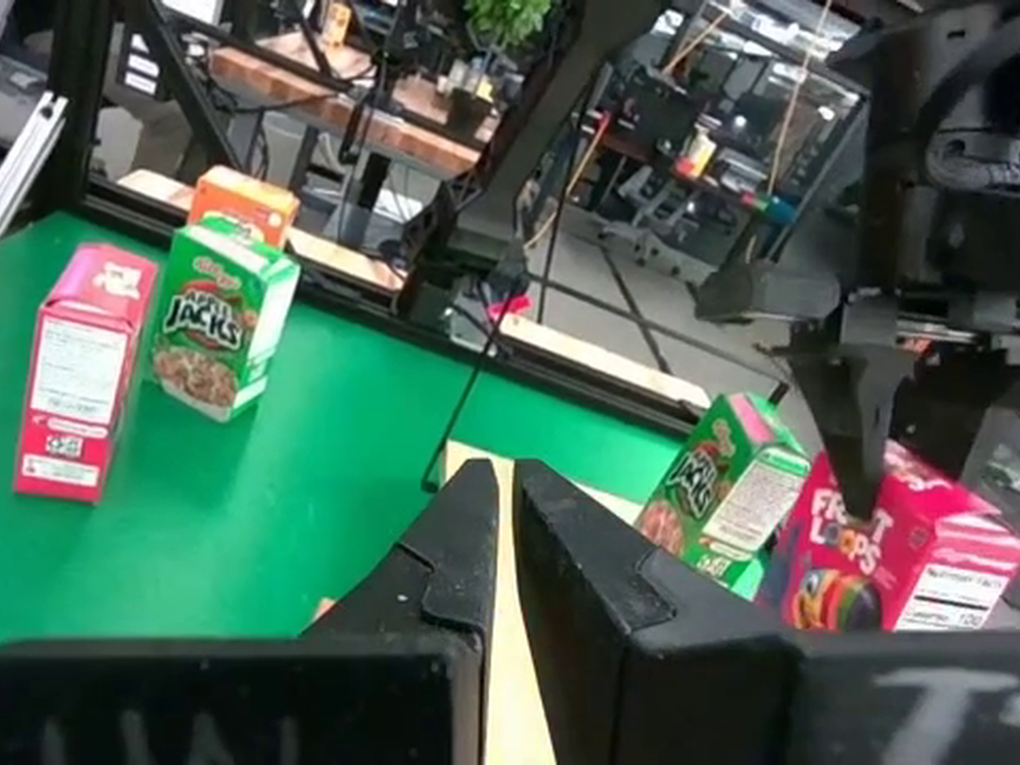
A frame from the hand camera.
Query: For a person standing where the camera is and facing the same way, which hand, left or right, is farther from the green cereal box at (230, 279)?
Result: right
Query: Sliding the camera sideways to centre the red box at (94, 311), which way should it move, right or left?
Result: left
